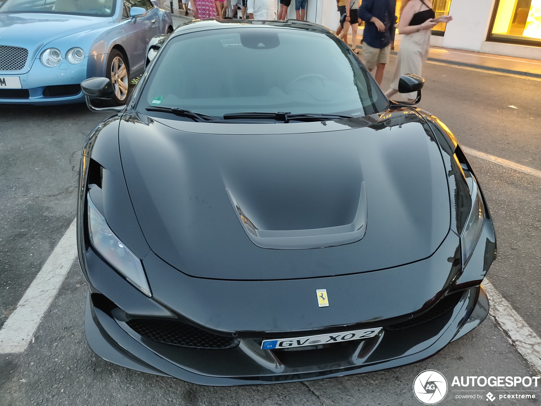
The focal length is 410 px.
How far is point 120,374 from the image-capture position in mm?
1676

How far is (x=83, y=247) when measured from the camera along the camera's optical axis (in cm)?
155

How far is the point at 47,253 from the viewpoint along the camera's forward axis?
2.47m

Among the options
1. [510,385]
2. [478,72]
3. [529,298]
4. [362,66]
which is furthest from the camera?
[478,72]

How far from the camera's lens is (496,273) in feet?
7.64

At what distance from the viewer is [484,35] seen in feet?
35.4

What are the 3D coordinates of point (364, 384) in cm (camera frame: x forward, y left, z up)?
(165, -38, -74)

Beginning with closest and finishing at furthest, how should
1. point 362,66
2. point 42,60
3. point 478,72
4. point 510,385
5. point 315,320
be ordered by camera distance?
point 315,320 < point 510,385 < point 362,66 < point 42,60 < point 478,72

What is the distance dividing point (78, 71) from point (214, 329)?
4.13 m

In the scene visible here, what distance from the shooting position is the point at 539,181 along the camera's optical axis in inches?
137

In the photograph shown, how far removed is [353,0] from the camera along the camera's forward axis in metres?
9.02

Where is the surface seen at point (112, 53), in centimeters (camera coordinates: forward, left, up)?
(490, 190, 180)

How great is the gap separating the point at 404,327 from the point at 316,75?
161 cm

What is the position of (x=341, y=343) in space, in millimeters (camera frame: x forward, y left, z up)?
(1441, -250, -497)

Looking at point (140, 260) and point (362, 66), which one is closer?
point (140, 260)

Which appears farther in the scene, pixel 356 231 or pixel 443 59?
pixel 443 59

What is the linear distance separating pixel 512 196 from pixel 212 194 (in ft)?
8.62

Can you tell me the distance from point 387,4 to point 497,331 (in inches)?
172

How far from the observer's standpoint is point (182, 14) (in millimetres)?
19109

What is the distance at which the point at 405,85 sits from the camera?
2775mm

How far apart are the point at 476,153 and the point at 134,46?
14.6ft

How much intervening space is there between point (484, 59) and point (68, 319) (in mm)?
10456

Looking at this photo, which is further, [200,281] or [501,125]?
[501,125]
